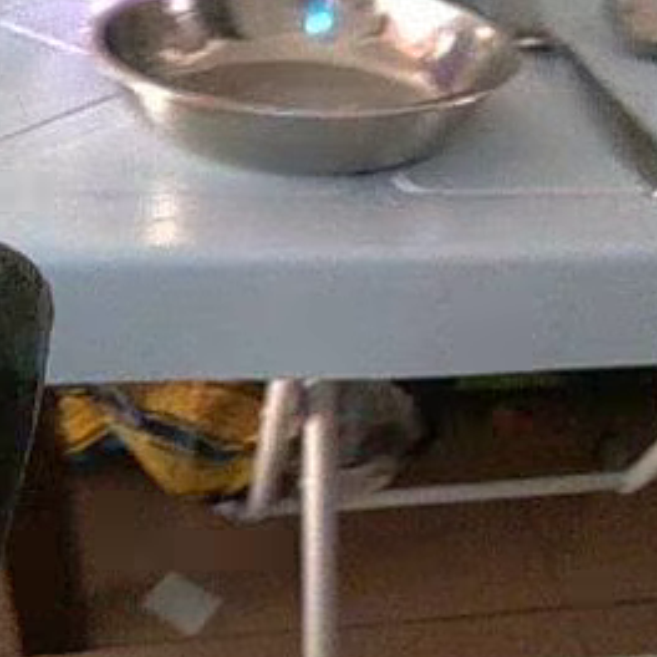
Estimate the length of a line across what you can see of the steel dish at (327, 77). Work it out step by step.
True size ≈ 11.6 cm
Endpoints: (115, 77), (508, 77)
Apparent size = 508 - 115 = 393 px
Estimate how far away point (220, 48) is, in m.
0.37
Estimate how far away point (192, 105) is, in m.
0.28
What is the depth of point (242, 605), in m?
1.01
